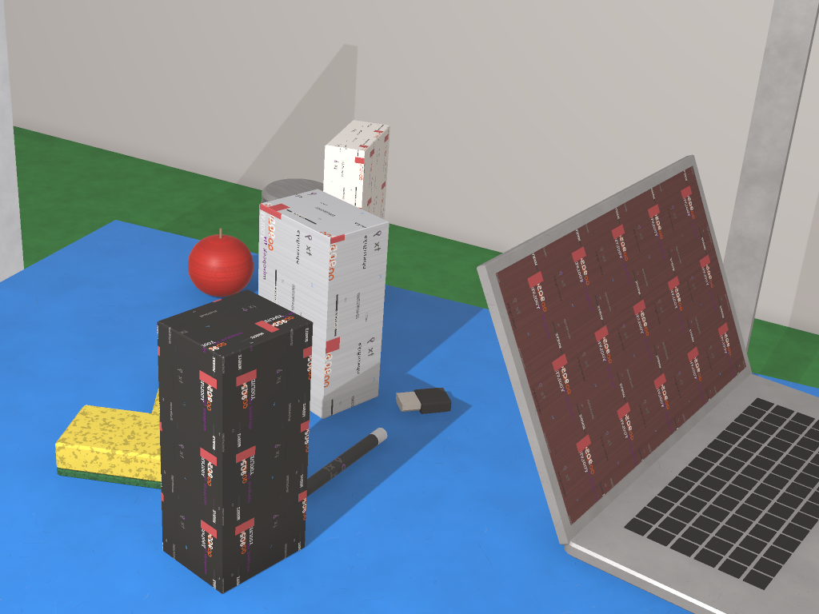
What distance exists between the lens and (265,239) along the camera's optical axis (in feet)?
3.46

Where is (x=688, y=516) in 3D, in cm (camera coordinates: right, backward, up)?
(21.4, -94.4, -16.1)

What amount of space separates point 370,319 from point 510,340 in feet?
0.67

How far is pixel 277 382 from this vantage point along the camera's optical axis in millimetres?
813

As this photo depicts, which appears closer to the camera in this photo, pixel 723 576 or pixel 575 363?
pixel 723 576

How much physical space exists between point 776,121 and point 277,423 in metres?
1.58

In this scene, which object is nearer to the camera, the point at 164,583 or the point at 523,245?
the point at 164,583

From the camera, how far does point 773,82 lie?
7.039 feet

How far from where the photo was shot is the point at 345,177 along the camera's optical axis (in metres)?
1.17

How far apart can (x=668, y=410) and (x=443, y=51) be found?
2677mm

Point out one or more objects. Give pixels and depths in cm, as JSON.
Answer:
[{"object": "sponge", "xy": [111, 447], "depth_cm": 94.7}, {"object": "box", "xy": [233, 436], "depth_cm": 79.8}]

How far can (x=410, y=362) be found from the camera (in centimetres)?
116.5

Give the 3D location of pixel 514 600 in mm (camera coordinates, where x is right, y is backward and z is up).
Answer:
(74, -862, -205)

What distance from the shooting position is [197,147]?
413.2 cm

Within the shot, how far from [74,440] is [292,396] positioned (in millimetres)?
223

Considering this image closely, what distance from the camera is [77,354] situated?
3.727ft

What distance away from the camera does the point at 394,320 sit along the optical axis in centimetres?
124.2

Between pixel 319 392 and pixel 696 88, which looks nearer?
pixel 319 392
